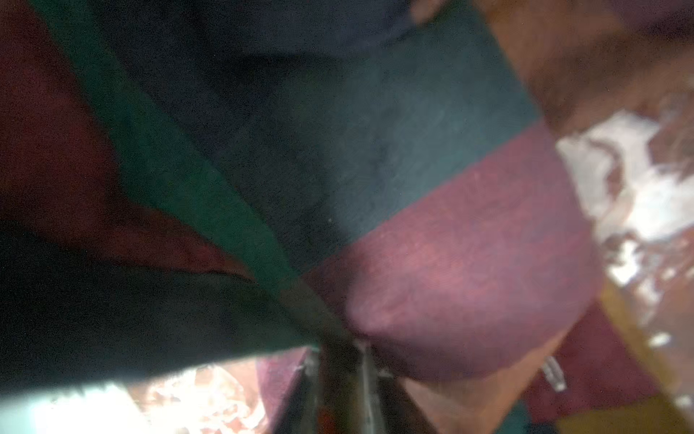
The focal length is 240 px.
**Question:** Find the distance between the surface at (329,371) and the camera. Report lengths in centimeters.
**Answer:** 7.9 centimeters

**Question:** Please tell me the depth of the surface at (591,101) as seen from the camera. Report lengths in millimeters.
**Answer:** 79 millimeters

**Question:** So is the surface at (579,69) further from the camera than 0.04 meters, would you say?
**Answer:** Yes

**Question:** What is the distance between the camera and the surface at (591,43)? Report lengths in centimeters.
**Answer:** 7.6 centimeters

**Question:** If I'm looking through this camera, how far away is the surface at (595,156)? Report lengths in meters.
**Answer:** 0.080 meters

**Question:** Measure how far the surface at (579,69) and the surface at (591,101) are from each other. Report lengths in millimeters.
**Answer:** 11 millimeters

